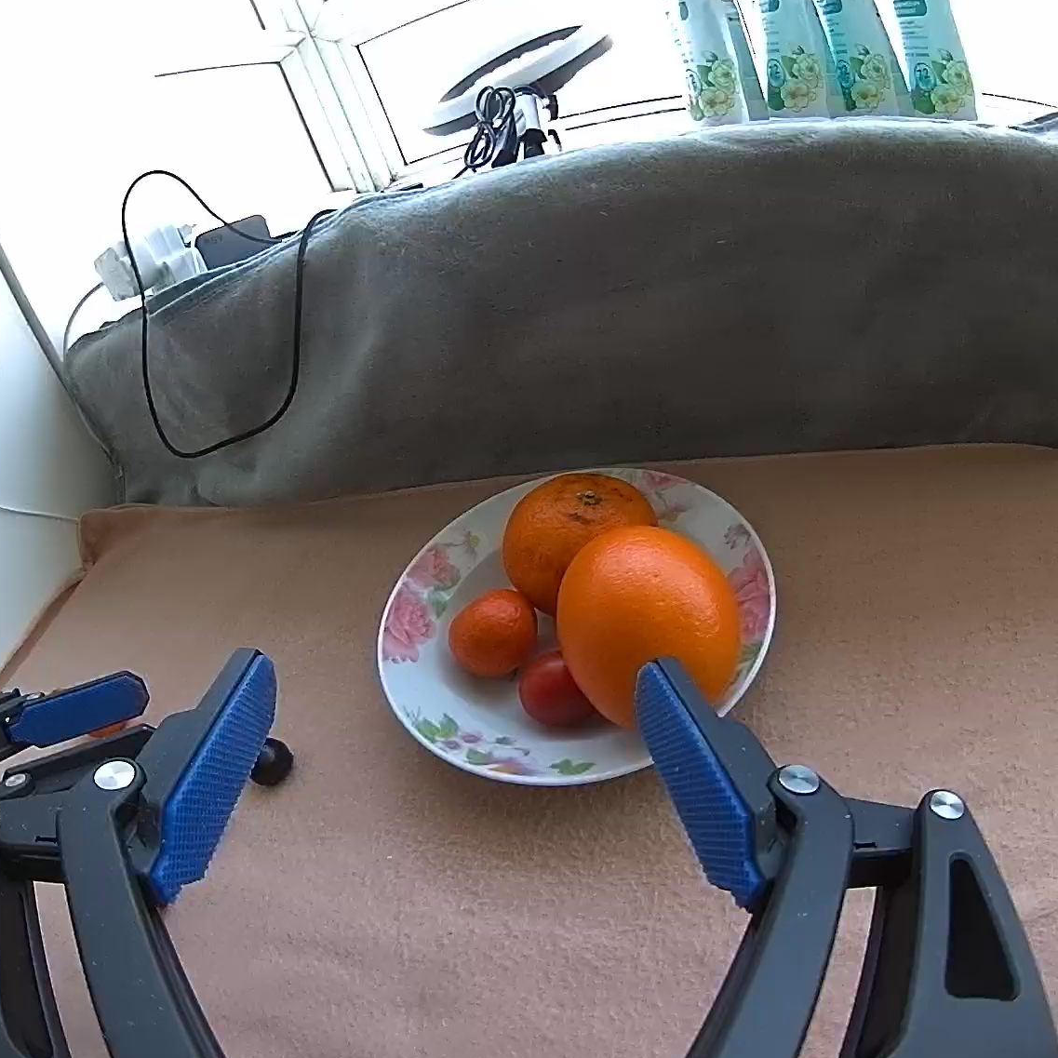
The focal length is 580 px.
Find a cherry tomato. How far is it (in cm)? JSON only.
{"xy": [553, 689], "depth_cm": 21.6}
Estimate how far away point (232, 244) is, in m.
0.402
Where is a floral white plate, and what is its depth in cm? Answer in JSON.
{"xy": [411, 631], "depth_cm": 27.1}
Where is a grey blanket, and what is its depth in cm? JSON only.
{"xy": [635, 314], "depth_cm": 26.0}
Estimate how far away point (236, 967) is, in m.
0.170
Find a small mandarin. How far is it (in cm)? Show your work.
Location: (492, 633)
Edge pixels: (461, 669), (528, 602)
Size in the image = sqrt((528 - 461)^2 + (669 - 602)^2) = 95 px
Real size ≈ 4.1 cm
Distance from the camera = focal length * real size / size in the image = 580 * 4.1 / 95 = 25.0 cm
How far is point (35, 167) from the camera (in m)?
0.413
